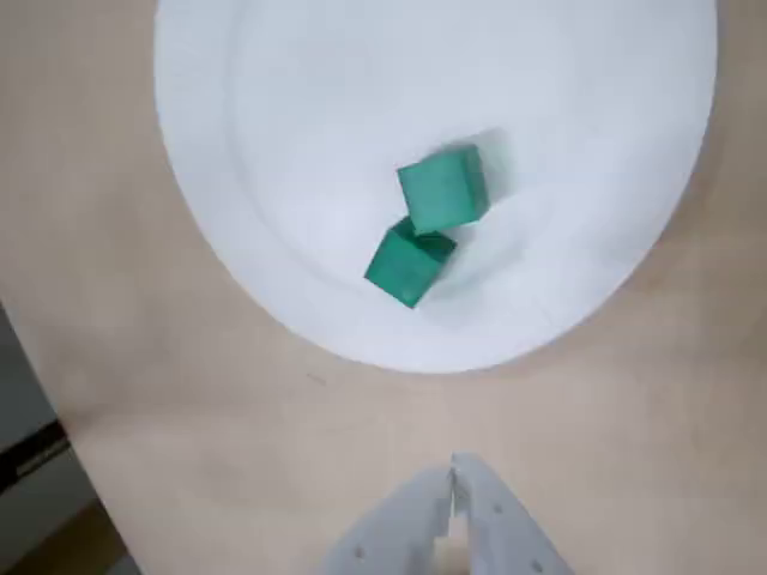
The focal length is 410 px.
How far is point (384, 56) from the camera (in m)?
0.14
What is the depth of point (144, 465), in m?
0.33
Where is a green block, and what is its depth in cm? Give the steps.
Position in the image: (444, 186)
Edge pixels: (406, 201), (484, 179)
Apparent size = sqrt((484 - 406)**2 + (201 - 179)**2) = 81 px
Actual size ~ 2.7 cm
Distance from the camera = focal length * actual size / apparent size = 410 * 2.7 / 81 = 13.7 cm
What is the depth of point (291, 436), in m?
0.25
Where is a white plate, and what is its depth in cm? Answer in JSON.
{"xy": [294, 102], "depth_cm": 16.0}
